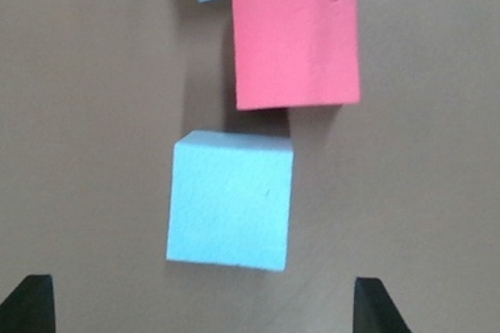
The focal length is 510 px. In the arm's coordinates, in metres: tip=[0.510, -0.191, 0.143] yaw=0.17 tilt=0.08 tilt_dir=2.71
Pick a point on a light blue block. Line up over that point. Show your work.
Light blue block: at (229, 199)
Going straight down, the gripper lands at: (226, 230)
Error right in the image ≈ 0.002 m
Error up in the image ≈ 0.016 m
Image right, in the arm's axes = (cos(yaw), sin(yaw)) = (cos(0.17), sin(0.17)) = (0.986, 0.169)
Image up, in the arm's axes = (-sin(yaw), cos(yaw)) = (-0.169, 0.986)
Move = error right × image right + error up × image up = 0.002 × (0.986, 0.169) + 0.016 × (-0.169, 0.986) = (-0.001, 0.016) m
New position = tip + move = (0.510, -0.191) + (-0.001, 0.016) = (0.509, -0.175) m
Distance to move = √((-0.001)² + 0.016²) = 0.016 m
Lined up before the move (within 0.02 m)? 0.016 < 0.02, so yes
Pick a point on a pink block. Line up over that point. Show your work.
Pink block: at (294, 28)
Going straight down, the gripper lands at: (226, 230)
Error right in the image ≈ 0.035 m
Error up in the image ≈ 0.098 m
Image right, in the arm's axes = (cos(yaw), sin(yaw)) = (cos(0.17), sin(0.17)) = (0.986, 0.169)
Image up, in the arm's axes = (-sin(yaw), cos(yaw)) = (-0.169, 0.986)
Move = error right × image right + error up × image up = 0.035 × (0.986, 0.169) + 0.098 × (-0.169, 0.986) = (0.018, 0.103) m
New position = tip + move = (0.510, -0.191) + (0.018, 0.103) = (0.528, -0.088) m
Distance to move = √(0.018² + 0.103²) = 0.105 m
Lined up before the move (within 0.02 m)? 0.105 ≥ 0.02, so no
